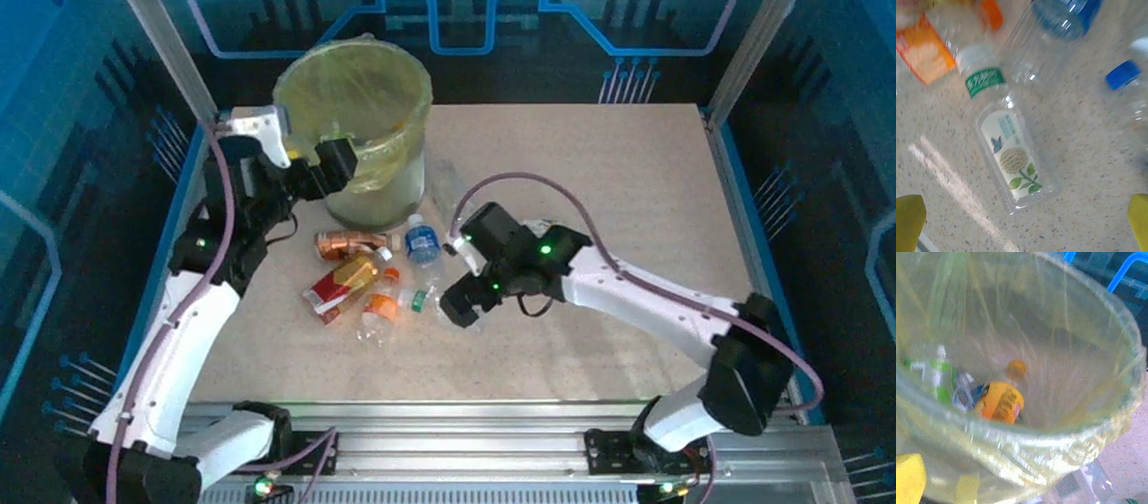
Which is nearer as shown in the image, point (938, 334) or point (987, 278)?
point (987, 278)

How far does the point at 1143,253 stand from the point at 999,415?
407 mm

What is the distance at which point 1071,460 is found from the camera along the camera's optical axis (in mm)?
168

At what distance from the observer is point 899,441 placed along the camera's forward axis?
0.675 feet

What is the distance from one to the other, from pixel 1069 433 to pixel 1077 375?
0.184 meters

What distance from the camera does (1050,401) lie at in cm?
40.3

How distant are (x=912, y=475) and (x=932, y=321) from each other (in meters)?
0.294

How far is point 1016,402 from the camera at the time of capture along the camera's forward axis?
35.3 centimetres

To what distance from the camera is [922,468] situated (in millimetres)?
98

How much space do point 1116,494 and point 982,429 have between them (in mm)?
419

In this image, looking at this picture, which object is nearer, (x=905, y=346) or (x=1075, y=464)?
(x=1075, y=464)

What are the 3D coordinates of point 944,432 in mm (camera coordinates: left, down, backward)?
(43, 31, -154)

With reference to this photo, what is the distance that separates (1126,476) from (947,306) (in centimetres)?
44.6

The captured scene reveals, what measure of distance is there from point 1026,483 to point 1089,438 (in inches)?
1.99

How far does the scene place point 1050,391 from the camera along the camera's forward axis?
15.89 inches

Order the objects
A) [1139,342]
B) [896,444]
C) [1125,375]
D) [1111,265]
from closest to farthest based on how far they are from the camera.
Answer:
[896,444] → [1125,375] → [1139,342] → [1111,265]

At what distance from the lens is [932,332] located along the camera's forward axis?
1.209ft

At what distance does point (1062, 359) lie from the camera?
0.373 meters

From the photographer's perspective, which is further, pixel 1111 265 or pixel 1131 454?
pixel 1131 454

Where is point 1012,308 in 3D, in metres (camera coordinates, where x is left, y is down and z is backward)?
(0.013, -0.099, -0.378)

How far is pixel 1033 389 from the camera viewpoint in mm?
438

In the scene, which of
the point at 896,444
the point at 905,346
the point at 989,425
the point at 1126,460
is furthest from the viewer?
the point at 1126,460

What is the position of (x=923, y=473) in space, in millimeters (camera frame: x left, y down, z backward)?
(35, 34, -100)
